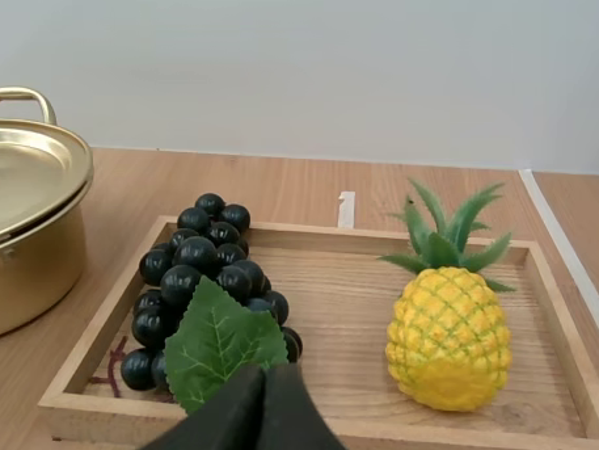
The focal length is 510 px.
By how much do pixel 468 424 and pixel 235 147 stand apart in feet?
1.120

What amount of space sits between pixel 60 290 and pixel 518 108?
1.269 ft

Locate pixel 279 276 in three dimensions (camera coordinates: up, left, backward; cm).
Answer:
(-3.3, 1.2, -32.9)

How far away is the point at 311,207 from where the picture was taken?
0.417m

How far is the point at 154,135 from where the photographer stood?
0.499m

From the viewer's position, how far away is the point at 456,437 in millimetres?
214

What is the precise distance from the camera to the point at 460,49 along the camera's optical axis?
0.419m

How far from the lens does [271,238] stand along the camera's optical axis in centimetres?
35.0

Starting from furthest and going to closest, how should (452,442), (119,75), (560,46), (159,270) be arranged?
1. (119,75)
2. (560,46)
3. (159,270)
4. (452,442)

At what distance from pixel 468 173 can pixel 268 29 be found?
21.8 centimetres

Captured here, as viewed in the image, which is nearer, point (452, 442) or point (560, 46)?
point (452, 442)

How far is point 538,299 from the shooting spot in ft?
0.998

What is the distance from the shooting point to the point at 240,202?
42.3 centimetres

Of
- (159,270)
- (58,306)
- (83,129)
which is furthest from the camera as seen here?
(83,129)

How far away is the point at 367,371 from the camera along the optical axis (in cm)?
26.3

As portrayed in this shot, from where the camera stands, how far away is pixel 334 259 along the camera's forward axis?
343mm

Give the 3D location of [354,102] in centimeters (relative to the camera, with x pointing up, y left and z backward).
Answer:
(10.8, -5.0, -45.6)

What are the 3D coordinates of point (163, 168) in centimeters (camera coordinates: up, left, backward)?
(5.1, 12.4, -47.5)

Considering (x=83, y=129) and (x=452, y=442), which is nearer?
(x=452, y=442)

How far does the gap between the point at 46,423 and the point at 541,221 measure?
36.4cm

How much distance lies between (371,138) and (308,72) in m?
0.083

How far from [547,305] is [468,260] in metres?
0.065

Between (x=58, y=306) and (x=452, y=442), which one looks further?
(x=58, y=306)
